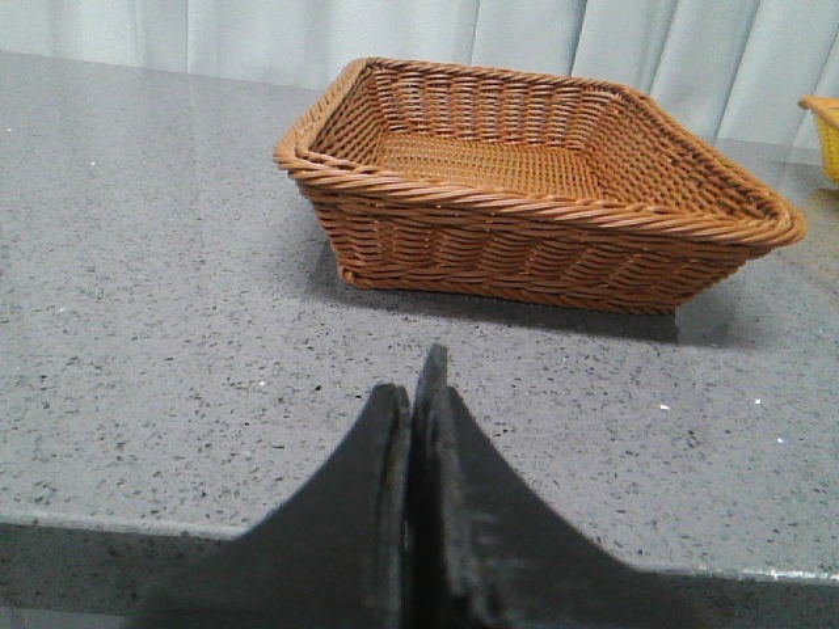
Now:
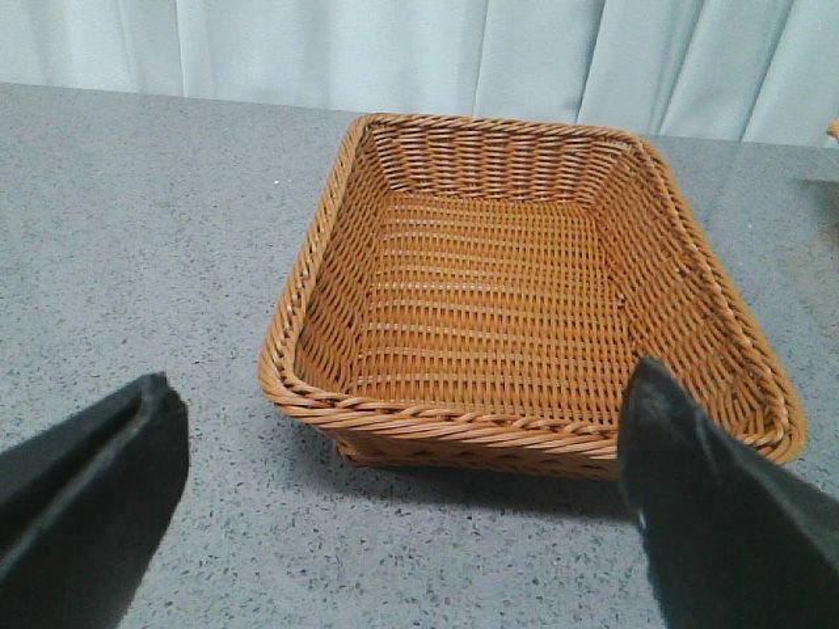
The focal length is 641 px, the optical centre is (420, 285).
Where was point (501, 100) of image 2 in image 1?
hidden
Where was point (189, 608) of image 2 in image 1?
[191, 363]
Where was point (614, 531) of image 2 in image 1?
[621, 343]
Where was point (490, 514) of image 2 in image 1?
[497, 326]
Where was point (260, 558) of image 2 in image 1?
[265, 337]
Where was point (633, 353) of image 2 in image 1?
hidden
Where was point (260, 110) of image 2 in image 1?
[261, 86]
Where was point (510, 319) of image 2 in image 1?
hidden
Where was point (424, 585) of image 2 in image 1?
hidden
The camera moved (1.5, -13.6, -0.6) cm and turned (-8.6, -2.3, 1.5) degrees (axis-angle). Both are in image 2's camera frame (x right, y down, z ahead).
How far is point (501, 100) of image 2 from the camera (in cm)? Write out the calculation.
Same point in image 1: hidden, so can't triangulate
Estimated depth ~ 70.3 cm
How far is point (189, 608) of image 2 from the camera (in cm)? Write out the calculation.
Same point in image 1: (191, 363)
Lens distortion: small
With the camera's turn undone = (191, 363) rotated by (8.6, 2.3, -1.5) degrees = (222, 272)
Shift in y = 272 - 608 = -336 px
Pixels from centre = 272 - 285 = -13 px
Depth = (focal length * move down - pixels from centre * move ahead) / shift = (641 * (-13.6) - (-13) * (-0.6)) / (-336) = (-8717.6 - 7.8) / (-336) = -8725.4 / (-336) = 26.0 cm
